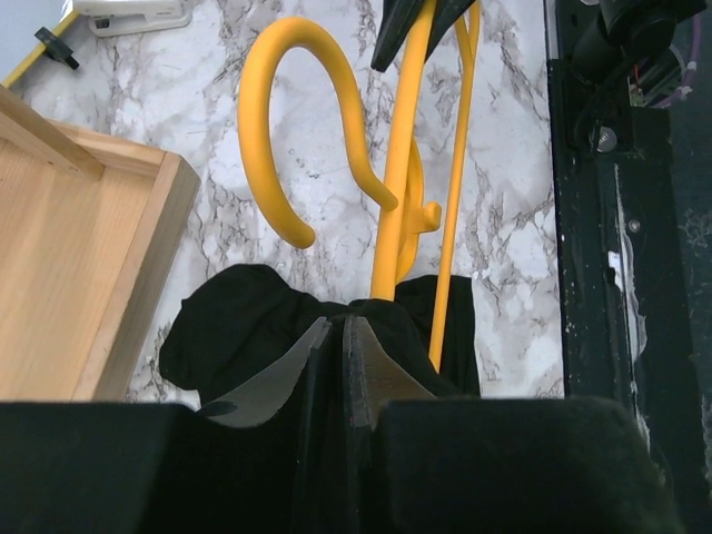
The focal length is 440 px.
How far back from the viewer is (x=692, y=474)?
395 millimetres

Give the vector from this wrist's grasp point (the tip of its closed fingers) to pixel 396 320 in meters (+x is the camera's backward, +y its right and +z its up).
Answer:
(-0.011, 0.021, 0.001)

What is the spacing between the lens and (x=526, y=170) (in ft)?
1.486

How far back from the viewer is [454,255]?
1.427ft

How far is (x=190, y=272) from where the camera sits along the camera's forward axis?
16.52 inches

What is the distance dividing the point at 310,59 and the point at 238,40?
0.271ft

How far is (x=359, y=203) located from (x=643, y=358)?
1.030 feet

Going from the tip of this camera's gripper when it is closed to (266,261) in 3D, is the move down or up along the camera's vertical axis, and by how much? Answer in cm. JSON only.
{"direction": "up", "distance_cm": 2.9}

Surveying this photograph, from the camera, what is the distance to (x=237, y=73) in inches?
18.31

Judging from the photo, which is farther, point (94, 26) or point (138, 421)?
point (94, 26)

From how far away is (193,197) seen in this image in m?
0.428

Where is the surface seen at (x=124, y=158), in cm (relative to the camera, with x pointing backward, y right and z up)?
(-39.4, -21.5, 10.4)

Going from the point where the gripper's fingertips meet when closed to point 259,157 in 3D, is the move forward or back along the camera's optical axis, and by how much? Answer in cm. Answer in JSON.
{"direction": "back", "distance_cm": 5.4}

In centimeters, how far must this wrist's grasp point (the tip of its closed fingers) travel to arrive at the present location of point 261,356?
24.6

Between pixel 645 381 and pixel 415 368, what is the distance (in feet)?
1.206

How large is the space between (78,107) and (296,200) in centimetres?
25.2

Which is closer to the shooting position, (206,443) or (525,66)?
(206,443)

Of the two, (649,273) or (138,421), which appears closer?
(138,421)

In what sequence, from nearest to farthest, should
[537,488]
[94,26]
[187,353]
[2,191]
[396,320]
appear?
1. [537,488]
2. [396,320]
3. [187,353]
4. [2,191]
5. [94,26]

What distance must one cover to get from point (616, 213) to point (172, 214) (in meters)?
0.439

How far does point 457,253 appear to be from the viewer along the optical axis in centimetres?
43.3

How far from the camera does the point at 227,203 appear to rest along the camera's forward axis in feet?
1.427

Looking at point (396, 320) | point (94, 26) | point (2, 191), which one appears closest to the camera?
point (396, 320)

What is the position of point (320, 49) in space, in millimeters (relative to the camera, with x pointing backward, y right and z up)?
(-116, -10, 60)

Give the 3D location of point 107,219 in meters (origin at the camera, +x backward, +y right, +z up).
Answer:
(-0.422, -0.246, 0.052)

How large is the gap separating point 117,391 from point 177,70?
0.332 m

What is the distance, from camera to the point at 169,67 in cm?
46.4
